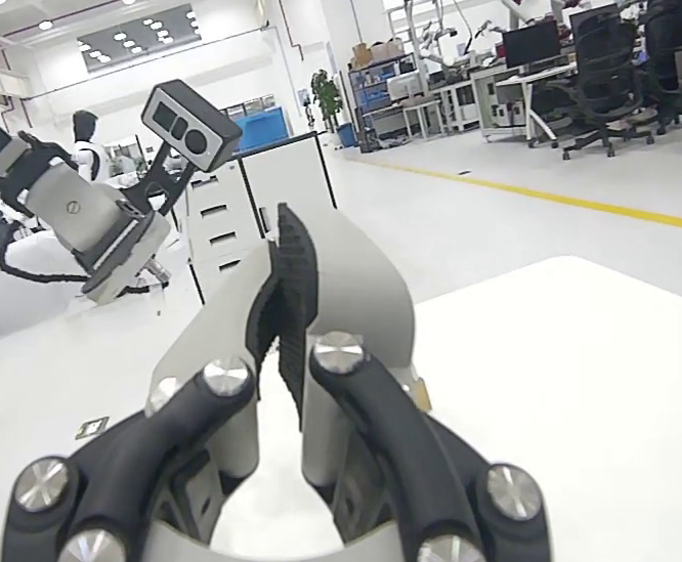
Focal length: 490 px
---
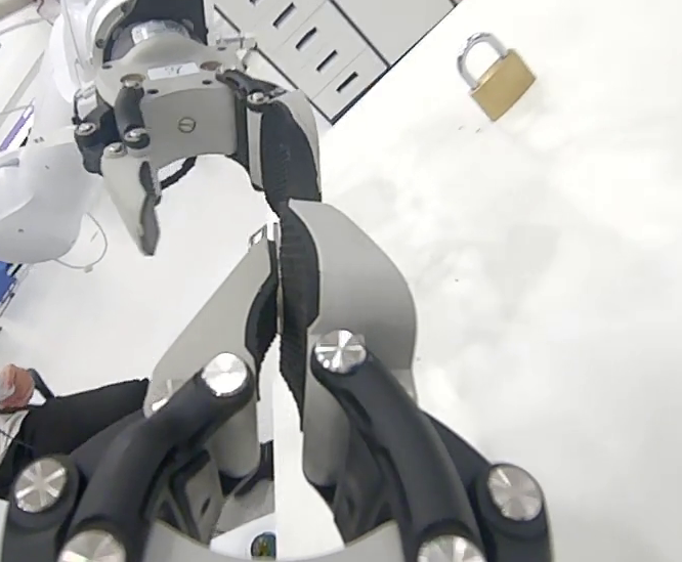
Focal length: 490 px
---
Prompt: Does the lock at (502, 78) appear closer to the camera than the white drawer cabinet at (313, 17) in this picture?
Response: yep

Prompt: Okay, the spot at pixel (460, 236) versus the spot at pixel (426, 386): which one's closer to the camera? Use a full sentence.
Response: In the comparison between the spot at pixel (460, 236) and the spot at pixel (426, 386), the closer to the camera is the spot at pixel (426, 386).

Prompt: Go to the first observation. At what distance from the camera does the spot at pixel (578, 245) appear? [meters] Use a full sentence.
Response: The spot at pixel (578, 245) appears at a camera distance of 2.50 m.

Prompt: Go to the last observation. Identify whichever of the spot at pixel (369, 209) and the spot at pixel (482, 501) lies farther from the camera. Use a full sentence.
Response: Of the spot at pixel (369, 209) and the spot at pixel (482, 501), the more remote from the camera is the spot at pixel (369, 209).

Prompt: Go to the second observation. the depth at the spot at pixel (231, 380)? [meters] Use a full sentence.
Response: The z-distance from the camera to the spot at pixel (231, 380) is 0.08 m.

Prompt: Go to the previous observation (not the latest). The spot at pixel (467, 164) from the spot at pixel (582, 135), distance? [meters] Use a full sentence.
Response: The Euclidean distance from the spot at pixel (467, 164) to the spot at pixel (582, 135) measures 1.01 m.

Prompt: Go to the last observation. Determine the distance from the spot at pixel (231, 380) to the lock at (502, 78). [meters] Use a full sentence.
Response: A string stretched from the spot at pixel (231, 380) to the lock at (502, 78) would measure 0.38 m.

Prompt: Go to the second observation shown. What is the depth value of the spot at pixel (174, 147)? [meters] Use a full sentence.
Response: The distance between the lens and the spot at pixel (174, 147) is 0.22 m.

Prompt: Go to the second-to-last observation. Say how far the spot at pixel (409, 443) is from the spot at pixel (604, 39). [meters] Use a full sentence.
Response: Going straight from the spot at pixel (409, 443) to the spot at pixel (604, 39) covers 4.64 m.

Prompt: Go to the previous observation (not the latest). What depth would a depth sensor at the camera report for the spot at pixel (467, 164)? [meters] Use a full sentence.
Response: The spot at pixel (467, 164) lies at roughly 4.85 m from the camera.

